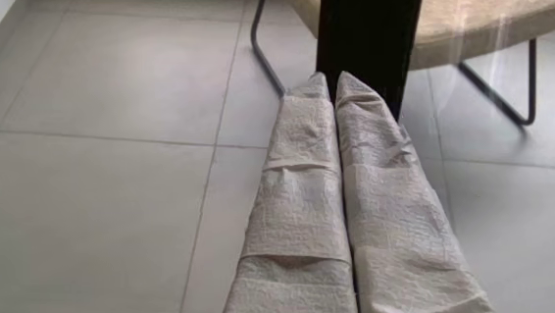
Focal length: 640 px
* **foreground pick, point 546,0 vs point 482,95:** point 546,0
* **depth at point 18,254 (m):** 1.33
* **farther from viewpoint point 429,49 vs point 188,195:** point 188,195
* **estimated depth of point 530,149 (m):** 1.52
